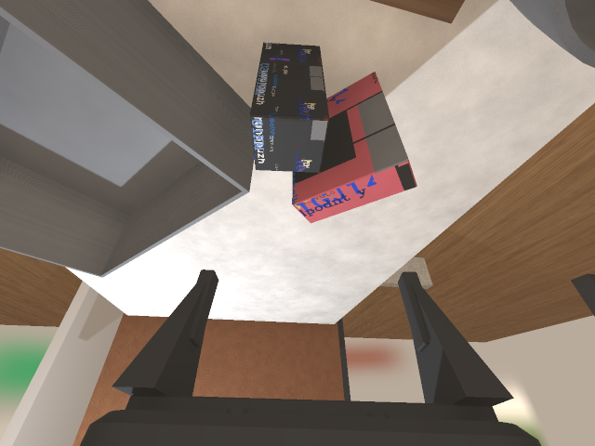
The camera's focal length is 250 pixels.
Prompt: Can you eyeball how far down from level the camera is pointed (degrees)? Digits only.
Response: 35

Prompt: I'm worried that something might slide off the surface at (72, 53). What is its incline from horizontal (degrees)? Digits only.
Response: 89

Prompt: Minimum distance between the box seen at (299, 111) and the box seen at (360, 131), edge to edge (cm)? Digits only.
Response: 0.7

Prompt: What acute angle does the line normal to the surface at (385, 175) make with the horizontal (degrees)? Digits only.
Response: 89

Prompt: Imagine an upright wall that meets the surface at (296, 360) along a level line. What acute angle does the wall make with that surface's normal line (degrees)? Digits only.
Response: 90

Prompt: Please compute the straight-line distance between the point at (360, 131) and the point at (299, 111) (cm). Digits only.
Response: 5.8

